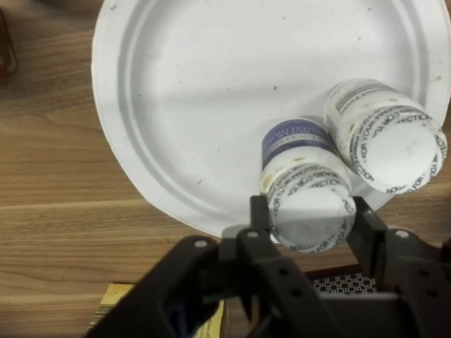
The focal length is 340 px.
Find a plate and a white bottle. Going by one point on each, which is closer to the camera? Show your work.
Plate: pixel (213, 67), depth ≈ 22.4 cm
White bottle: pixel (388, 137), depth ≈ 14.3 cm
Compare the depths: 14.3 < 22.4
Closer to the camera: white bottle
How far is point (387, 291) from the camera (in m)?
0.11
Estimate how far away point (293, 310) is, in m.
0.08
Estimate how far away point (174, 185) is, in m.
0.26
